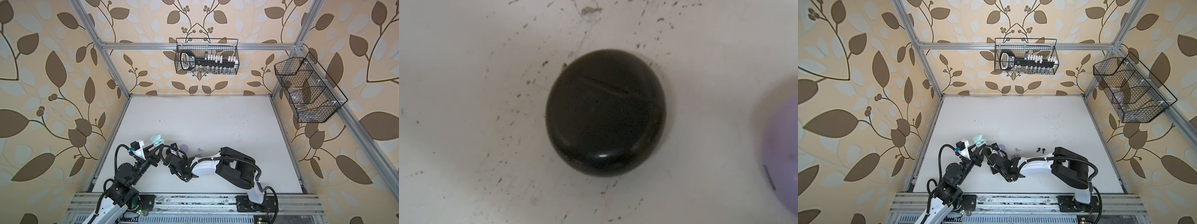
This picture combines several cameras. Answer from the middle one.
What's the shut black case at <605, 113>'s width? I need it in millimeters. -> 47 millimeters
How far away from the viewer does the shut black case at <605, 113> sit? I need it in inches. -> 3.9 inches
